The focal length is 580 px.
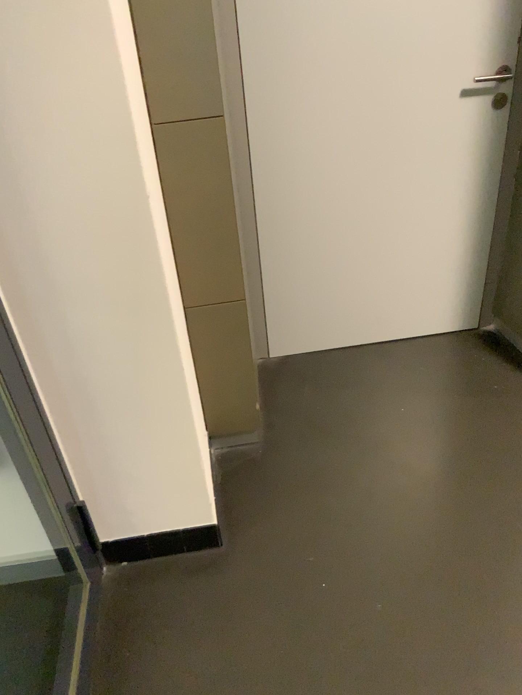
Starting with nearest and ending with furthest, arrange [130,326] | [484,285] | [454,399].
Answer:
[130,326] → [454,399] → [484,285]

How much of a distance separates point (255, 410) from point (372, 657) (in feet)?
2.80

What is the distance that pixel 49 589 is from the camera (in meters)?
1.64

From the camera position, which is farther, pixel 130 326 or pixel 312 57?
pixel 312 57

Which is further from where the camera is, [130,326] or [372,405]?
[372,405]

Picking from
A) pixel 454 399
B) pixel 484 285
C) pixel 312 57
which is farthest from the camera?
pixel 484 285

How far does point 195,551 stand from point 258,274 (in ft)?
3.38

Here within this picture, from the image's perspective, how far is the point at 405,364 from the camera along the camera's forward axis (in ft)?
7.61

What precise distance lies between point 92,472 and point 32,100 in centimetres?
89

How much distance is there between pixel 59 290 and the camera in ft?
3.90

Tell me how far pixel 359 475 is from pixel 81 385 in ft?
3.12

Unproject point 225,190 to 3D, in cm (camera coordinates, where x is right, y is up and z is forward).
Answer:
(-9, 41, 150)

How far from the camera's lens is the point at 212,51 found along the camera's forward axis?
1391mm

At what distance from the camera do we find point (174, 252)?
1.57 m

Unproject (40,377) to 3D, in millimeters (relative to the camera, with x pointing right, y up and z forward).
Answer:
(-493, -68, 1302)

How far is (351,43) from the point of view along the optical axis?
1.78m

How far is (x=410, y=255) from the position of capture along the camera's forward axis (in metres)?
2.23

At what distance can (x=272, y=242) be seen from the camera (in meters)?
2.13

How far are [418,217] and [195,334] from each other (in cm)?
99

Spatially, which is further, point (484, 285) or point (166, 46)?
point (484, 285)

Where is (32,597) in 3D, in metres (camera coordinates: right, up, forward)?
(-0.64, -0.70, 1.64)

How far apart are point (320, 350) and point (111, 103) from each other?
1.57 m

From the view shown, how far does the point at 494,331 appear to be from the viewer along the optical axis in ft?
7.56
